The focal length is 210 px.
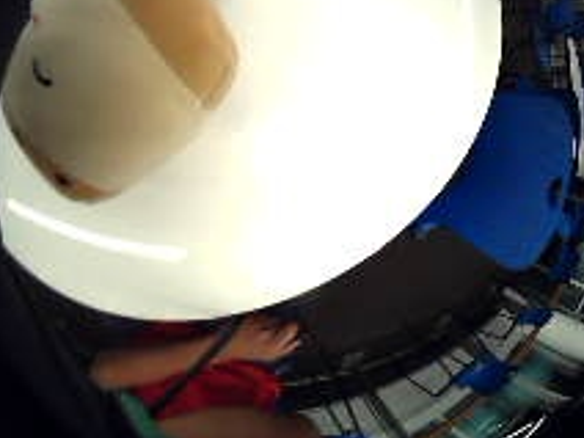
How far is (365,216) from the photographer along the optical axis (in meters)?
0.187

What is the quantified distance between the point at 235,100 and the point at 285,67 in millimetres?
44

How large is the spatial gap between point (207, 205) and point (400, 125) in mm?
176

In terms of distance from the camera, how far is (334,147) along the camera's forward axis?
152mm

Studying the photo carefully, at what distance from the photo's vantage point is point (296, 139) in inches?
5.63

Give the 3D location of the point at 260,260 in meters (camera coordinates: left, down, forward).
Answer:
(0.027, 0.036, 0.180)

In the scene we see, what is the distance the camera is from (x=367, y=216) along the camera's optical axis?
0.617ft

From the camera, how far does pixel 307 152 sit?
0.489ft

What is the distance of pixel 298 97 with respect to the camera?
0.132 m

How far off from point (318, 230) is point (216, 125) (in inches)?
4.55

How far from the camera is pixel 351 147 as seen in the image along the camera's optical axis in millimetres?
155

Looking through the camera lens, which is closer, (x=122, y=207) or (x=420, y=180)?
(x=122, y=207)

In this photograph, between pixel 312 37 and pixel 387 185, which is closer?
pixel 312 37

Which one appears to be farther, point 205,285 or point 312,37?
point 205,285

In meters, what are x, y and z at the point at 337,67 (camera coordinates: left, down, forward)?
(-0.034, -0.114, 0.127)

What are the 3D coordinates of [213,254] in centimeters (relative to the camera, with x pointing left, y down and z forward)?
(6.3, 3.1, 16.6)

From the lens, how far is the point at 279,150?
144 mm

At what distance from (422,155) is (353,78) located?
105 millimetres

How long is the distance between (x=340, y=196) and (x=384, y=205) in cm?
5.1

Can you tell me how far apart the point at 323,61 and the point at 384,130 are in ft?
0.257

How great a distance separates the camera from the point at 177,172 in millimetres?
133
